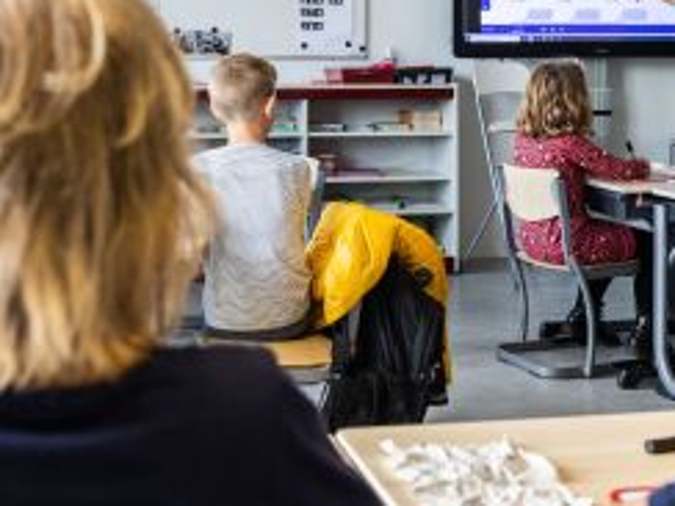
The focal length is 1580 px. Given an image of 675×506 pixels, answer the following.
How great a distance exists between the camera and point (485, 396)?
4944 mm

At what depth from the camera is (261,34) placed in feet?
25.2

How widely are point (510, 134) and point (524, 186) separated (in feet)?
8.48

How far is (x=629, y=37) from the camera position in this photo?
778 centimetres

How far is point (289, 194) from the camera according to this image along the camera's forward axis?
355 centimetres

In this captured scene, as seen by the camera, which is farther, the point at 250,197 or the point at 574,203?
the point at 574,203

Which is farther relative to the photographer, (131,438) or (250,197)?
(250,197)

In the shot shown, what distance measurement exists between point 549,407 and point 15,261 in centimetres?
392

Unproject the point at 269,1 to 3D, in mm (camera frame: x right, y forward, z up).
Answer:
(-326, 7639, 1216)

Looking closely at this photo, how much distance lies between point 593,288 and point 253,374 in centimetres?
442

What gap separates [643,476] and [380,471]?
27 centimetres

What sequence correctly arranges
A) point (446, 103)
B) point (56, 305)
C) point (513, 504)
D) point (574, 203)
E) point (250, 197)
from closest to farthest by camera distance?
point (56, 305) < point (513, 504) < point (250, 197) < point (574, 203) < point (446, 103)

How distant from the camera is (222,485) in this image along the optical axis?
1034 mm

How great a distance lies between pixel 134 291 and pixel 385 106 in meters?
6.87

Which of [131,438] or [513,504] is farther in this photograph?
[513,504]

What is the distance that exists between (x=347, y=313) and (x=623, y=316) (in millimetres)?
2978

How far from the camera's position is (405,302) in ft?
11.9

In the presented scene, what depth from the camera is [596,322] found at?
5.22 meters

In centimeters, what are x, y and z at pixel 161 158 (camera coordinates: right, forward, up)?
(-11, 103, 6)

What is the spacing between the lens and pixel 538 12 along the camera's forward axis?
7.73 meters

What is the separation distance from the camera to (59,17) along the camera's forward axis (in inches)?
38.8

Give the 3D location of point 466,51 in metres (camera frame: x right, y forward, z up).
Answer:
(0.63, 7.70, 0.99)

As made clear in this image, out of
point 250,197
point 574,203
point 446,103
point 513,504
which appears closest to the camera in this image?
point 513,504
